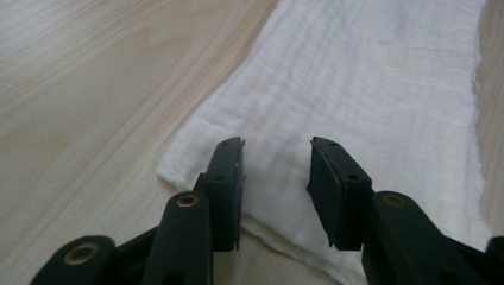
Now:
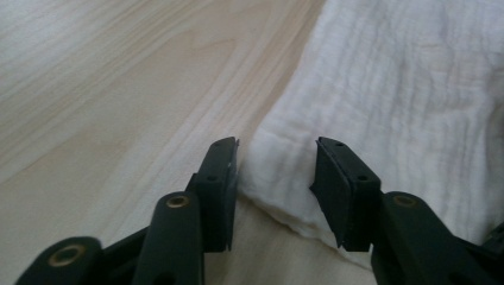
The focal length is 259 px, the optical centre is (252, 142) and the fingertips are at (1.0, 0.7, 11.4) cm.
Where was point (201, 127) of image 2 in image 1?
[147, 123]
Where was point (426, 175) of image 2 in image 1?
[375, 169]
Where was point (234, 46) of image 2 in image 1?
[189, 45]
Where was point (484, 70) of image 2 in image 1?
[438, 67]
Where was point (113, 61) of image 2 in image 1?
[62, 58]
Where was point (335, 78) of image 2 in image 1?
[277, 70]
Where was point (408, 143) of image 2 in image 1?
[352, 135]
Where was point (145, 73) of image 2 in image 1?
[94, 70]
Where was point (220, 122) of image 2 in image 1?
[168, 119]
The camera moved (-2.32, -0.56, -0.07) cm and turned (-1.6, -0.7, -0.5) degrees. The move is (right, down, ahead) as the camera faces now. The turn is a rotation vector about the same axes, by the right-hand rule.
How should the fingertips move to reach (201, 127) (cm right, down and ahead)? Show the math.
Match in image 1: (147, 123)
Lens distortion: small
With the camera's turn undone = (147, 123) rotated by (1.6, 0.7, 0.5) degrees = (151, 115)
Disparity in x = 151 - 201 = -50 px
Pixels from centre = 151 - 252 = -101 px
Depth = (focal length * move right - pixels from centre * move ahead) / disparity = (259 * (-2.32) - (-101) * (-0.07)) / (-50) = (-600.88 - 7.07) / (-50) = -607.95 / (-50) = 12.2 cm
Right of the camera = (x - centre x) * depth / focal length = (201 - 252) * 12.2 / 259 = -2.4 cm
Down from the camera = (y - centre y) * depth / focal length = (127 - 142) * 12.2 / 259 = -0.7 cm
From the fingertips = (right, down, depth) - fingertips = (-2.4, -0.7, 12.2) - (1.0, 0.7, 11.4) = (-3.4, -1.4, 0.8) cm
Would the fingertips close on that exact spot? maybe
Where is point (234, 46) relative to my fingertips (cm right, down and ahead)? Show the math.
Match in image 1: (189, 45)
Lens distortion: small
With the camera's turn undone = (189, 45) rotated by (1.6, 0.7, 0.5) degrees = (193, 36)
Disparity in x = 193 - 234 = -41 px
Pixels from centre = 193 - 252 = -59 px
Depth = (focal length * move right - pixels from centre * move ahead) / disparity = (259 * (-2.32) - (-59) * (-0.07)) / (-41) = (-600.88 - 4.13) / (-41) = -605.01 / (-41) = 14.8 cm
Right of the camera = (x - centre x) * depth / focal length = (234 - 252) * 14.8 / 259 = -1.0 cm
Down from the camera = (y - centre y) * depth / focal length = (46 - 142) * 14.8 / 259 = -5.5 cm
From the fingertips = (right, down, depth) - fingertips = (-1.0, -5.5, 14.8) - (1.0, 0.7, 11.4) = (-2.0, -6.2, 3.4) cm
Would the fingertips close on that exact spot? no
